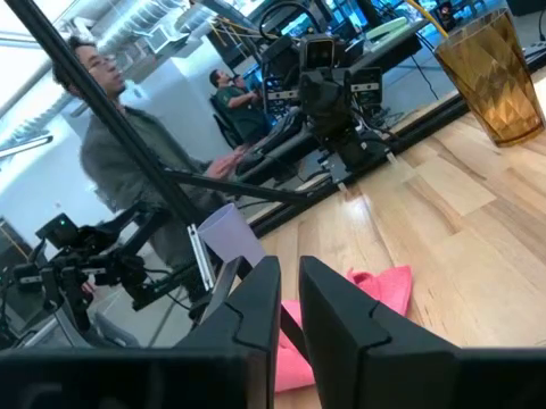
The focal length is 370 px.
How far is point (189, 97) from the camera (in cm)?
476.4
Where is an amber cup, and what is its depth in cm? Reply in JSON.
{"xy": [480, 57], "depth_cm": 44.4}
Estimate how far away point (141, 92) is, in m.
4.678
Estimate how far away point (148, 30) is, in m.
4.591
